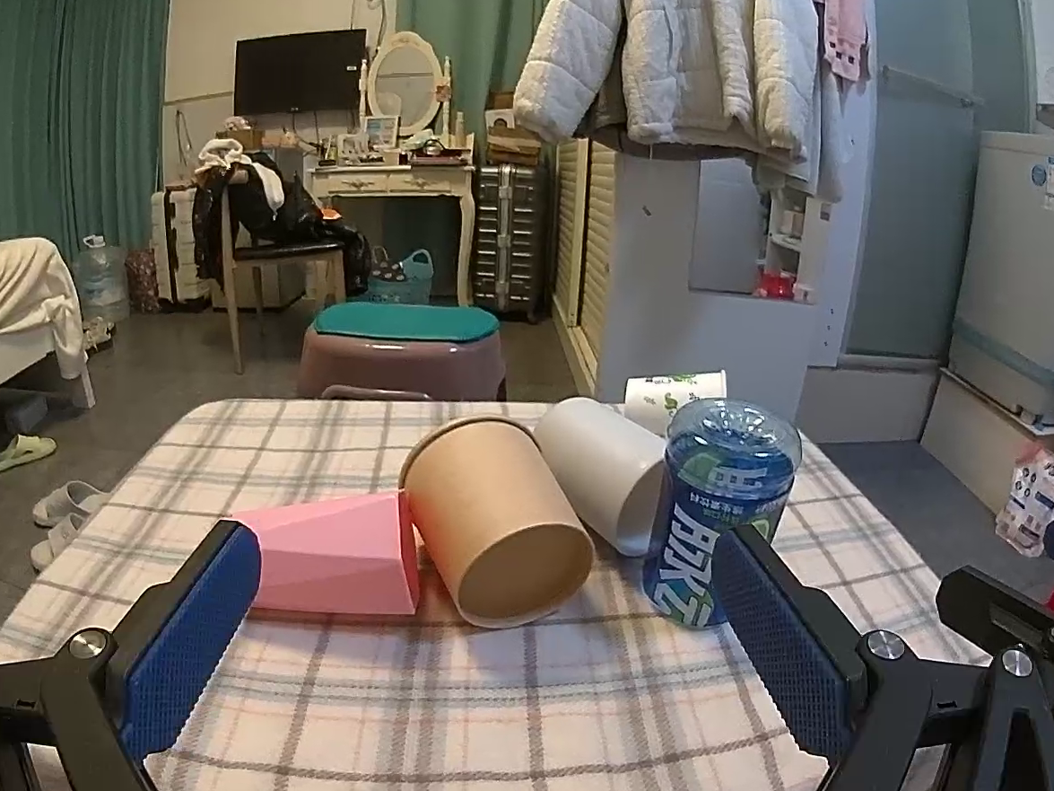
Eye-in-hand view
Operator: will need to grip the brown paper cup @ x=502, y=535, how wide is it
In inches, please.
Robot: roughly 2.9 in
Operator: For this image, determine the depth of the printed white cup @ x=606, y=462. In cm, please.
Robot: roughly 31.5 cm
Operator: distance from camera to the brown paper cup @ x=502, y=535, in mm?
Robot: roughly 237 mm
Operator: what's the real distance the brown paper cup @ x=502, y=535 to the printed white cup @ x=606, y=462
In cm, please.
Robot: roughly 10.2 cm
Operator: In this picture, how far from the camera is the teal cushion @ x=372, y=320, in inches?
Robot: roughly 36.5 in
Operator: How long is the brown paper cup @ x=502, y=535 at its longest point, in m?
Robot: roughly 0.115 m
